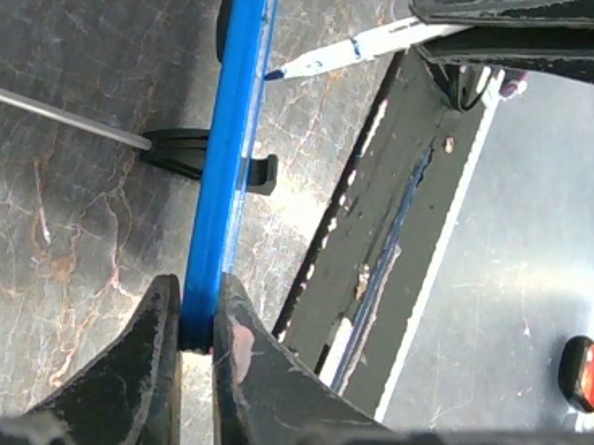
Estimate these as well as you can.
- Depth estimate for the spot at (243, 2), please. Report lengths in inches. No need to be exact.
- 5 inches
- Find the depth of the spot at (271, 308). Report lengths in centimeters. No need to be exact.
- 38 centimeters
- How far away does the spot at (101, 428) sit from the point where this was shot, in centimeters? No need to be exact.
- 7 centimeters
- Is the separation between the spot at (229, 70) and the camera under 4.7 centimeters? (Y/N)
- N
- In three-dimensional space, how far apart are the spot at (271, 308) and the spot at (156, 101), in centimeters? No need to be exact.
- 13 centimeters
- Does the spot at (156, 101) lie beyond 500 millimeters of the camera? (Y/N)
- N
